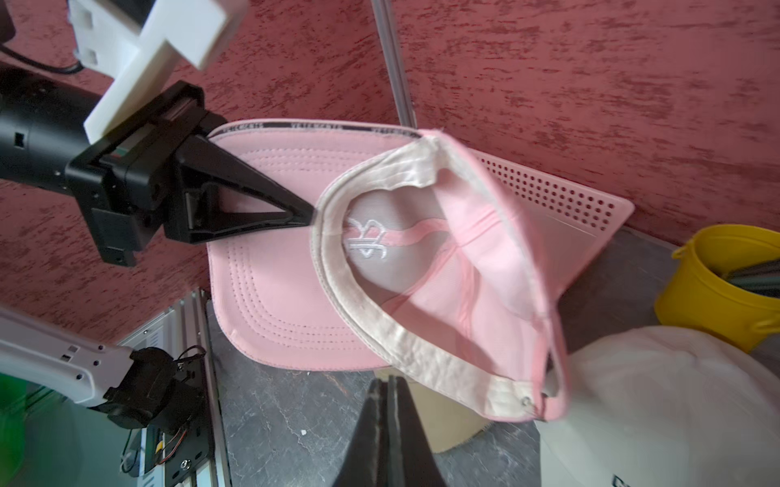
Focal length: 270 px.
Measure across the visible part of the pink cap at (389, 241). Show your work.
True span ≈ 16.5 cm
Endpoints: (385, 365), (394, 126)
Span in the image = √((394 − 385)² + (365 − 126)²) = 239 px
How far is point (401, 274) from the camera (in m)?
0.230
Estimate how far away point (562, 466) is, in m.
0.290
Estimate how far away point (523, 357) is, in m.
0.229
